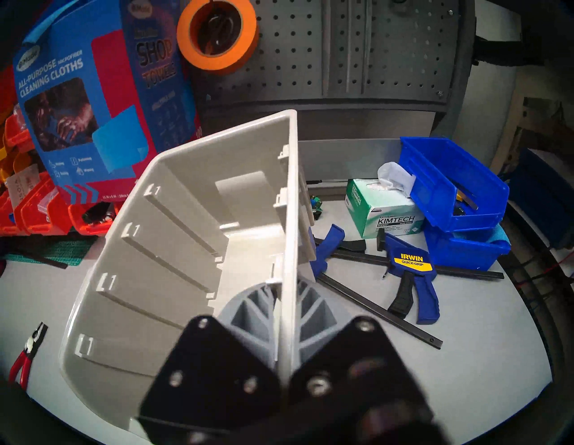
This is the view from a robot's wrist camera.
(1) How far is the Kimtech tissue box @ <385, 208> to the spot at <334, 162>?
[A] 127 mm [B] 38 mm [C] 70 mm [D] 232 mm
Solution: A
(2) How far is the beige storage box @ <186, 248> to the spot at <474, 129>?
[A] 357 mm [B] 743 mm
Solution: B
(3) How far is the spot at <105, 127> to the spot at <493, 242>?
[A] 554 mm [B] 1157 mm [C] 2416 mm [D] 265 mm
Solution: A
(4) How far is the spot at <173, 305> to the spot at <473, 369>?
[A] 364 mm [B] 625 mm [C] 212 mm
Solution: A
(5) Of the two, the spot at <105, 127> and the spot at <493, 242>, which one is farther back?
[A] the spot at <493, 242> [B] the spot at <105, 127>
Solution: A
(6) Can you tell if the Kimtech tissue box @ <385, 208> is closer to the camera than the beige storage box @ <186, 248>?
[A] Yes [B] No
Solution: B
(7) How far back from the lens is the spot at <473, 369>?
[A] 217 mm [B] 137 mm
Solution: A
